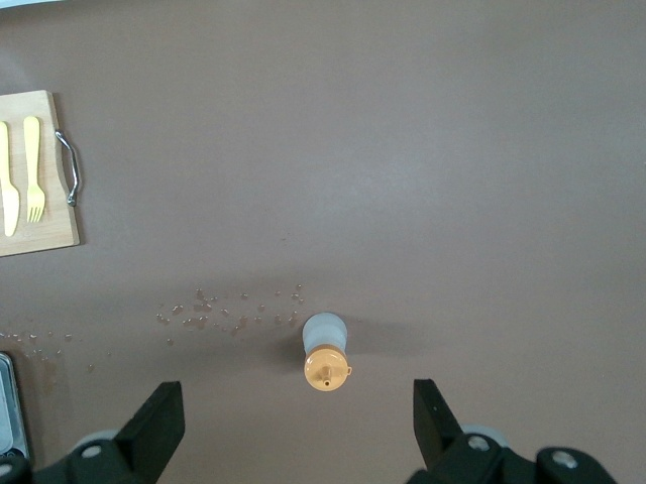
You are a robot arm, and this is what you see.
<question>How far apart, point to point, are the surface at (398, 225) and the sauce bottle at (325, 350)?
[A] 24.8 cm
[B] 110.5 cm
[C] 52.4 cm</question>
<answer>[A]</answer>
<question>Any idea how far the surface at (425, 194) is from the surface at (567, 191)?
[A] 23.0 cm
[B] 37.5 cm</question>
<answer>[A]</answer>
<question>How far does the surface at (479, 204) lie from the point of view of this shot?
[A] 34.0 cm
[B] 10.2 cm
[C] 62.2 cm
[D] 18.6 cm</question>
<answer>[C]</answer>
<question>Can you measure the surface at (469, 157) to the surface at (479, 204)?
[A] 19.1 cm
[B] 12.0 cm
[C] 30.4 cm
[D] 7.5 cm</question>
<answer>[D]</answer>
